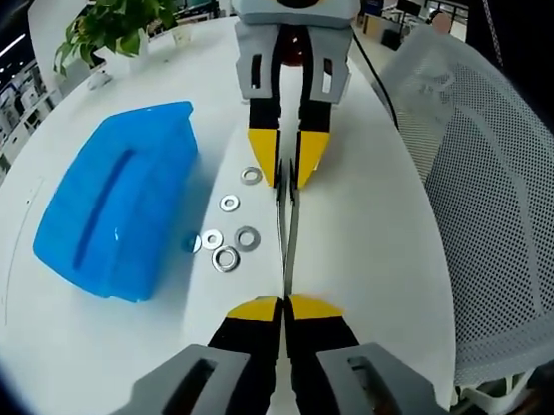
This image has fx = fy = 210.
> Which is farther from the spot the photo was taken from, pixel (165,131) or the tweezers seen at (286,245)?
Pixel (165,131).
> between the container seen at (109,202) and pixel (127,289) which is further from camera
The container seen at (109,202).
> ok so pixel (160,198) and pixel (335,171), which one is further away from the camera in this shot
Pixel (335,171).
